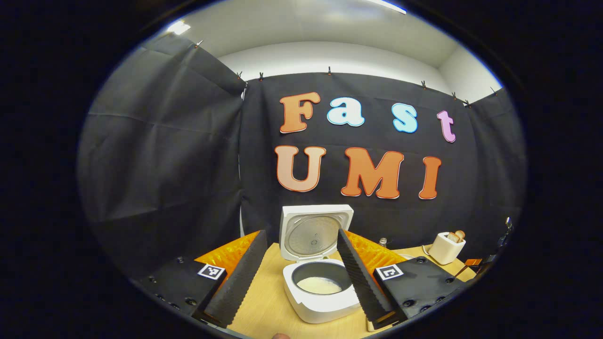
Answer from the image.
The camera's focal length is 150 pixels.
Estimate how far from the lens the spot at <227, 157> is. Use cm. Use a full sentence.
Relative to the camera, the spot at <227, 157> sits at a depth of 87.2cm.
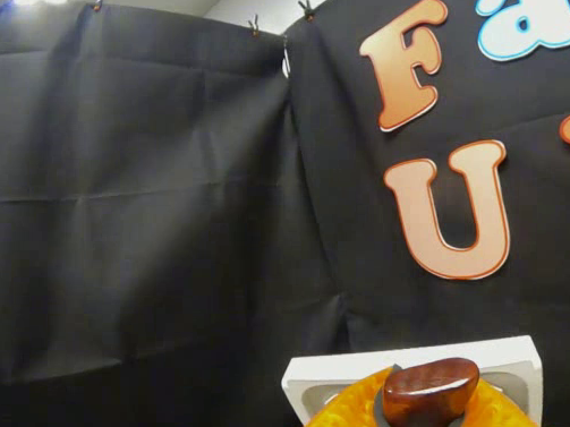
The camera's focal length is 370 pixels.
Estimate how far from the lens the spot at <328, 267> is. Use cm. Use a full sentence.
Relative to the camera, the spot at <328, 267> sits at a depth of 101.4cm.
